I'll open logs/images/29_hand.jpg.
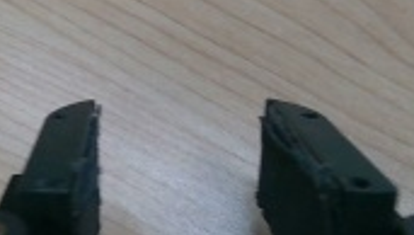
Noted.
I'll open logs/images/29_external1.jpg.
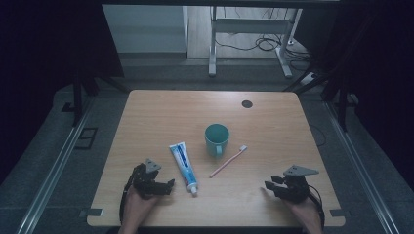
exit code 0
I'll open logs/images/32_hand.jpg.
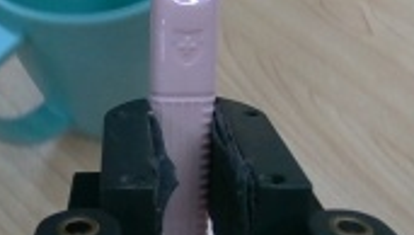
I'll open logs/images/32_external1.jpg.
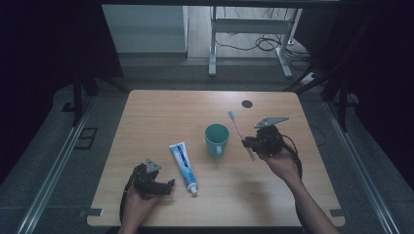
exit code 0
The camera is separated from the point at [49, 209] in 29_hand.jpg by 69 mm.
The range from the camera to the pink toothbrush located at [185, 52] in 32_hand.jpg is 87 mm.
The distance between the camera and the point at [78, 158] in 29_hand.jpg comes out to 77 mm.
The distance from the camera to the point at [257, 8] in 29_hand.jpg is 150 mm.
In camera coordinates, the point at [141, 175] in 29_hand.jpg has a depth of 126 mm.
